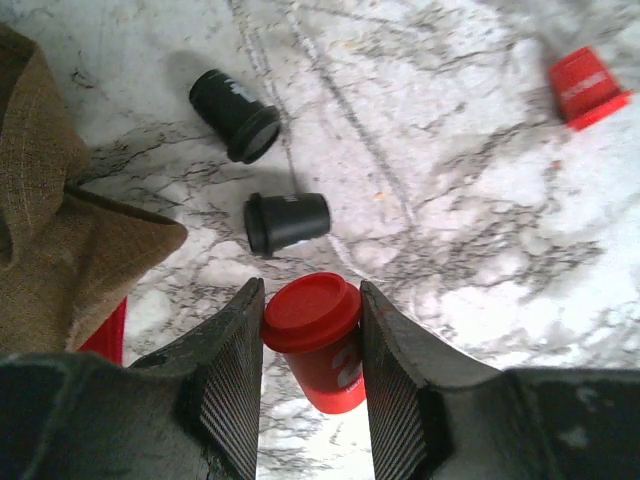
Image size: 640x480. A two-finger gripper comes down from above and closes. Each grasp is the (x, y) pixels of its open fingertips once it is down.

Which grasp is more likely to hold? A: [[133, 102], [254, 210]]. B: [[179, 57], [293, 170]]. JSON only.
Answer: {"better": "B", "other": "slips"}

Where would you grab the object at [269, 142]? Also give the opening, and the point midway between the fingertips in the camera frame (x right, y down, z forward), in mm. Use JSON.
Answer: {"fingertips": [[196, 146], [279, 88]], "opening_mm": 55, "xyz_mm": [-44, -68, 212]}

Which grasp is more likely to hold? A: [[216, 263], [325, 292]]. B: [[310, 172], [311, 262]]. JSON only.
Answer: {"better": "B", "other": "slips"}

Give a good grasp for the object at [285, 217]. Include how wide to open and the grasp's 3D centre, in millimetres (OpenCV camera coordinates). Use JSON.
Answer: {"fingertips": [[284, 175], [291, 269]], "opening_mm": 54, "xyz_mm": [-18, -10, 222]}

